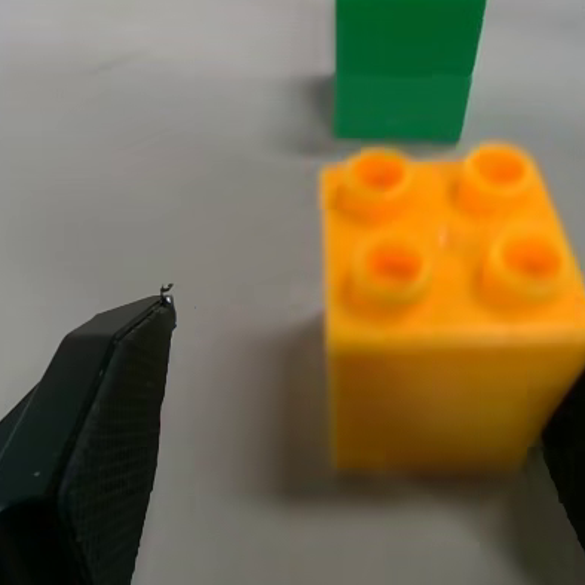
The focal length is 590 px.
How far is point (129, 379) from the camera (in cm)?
7.5
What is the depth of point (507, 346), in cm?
6.8
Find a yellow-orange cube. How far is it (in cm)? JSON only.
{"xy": [462, 324], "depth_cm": 6.8}
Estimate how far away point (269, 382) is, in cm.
10.1
